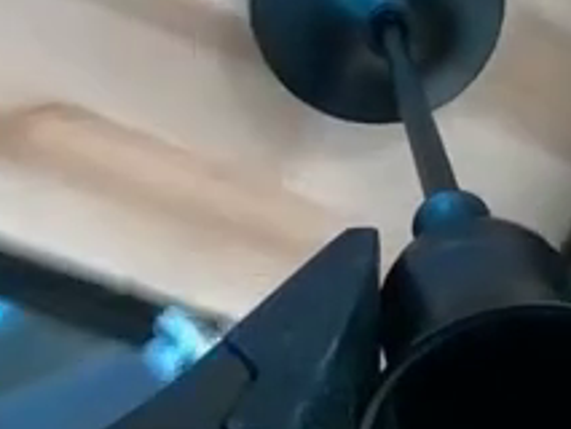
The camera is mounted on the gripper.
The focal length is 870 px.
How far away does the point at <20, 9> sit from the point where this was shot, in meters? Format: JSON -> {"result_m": 0.258}
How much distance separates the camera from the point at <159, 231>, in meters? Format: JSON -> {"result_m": 0.295}
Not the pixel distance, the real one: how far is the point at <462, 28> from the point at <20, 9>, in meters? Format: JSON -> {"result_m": 0.127}
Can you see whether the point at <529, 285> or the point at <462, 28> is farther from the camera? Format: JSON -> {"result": "point at <462, 28>"}
